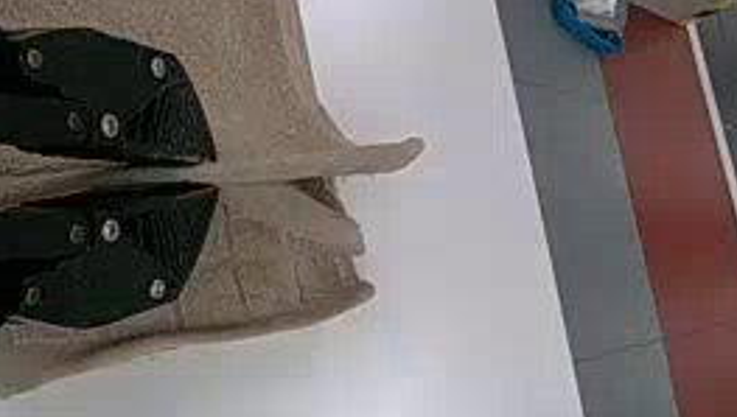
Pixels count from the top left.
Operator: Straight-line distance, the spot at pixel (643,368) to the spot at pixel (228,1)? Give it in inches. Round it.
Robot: 73 inches.
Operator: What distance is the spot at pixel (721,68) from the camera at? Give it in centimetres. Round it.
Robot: 282 centimetres.
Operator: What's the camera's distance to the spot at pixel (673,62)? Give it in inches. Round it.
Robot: 98 inches.
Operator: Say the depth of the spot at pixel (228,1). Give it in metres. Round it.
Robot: 0.31 metres.
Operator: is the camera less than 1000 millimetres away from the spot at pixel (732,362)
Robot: No.
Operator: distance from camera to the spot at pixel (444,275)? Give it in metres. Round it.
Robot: 0.36 metres.
